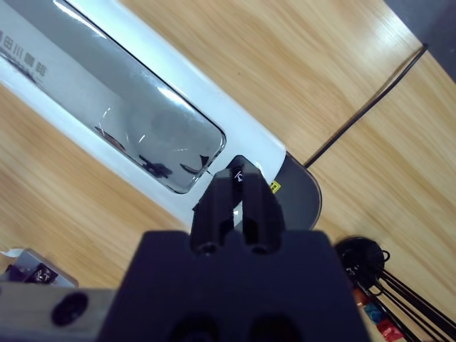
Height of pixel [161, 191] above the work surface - 8.4 in.
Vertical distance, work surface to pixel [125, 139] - 8.6 in.
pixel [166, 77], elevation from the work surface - 8.5 in.
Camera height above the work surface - 13.9 in.
